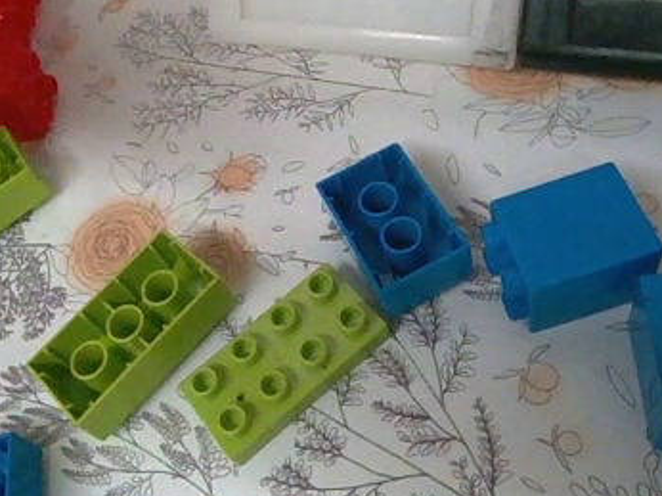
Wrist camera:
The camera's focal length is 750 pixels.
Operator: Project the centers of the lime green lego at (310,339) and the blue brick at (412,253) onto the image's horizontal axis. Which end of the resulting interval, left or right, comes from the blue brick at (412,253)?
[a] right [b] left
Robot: a
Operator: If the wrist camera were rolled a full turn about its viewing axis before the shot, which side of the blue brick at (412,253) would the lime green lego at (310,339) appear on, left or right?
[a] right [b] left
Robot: b
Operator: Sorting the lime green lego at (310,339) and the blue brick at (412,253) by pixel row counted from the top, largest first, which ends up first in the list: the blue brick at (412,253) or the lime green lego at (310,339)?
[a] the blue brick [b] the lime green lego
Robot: b
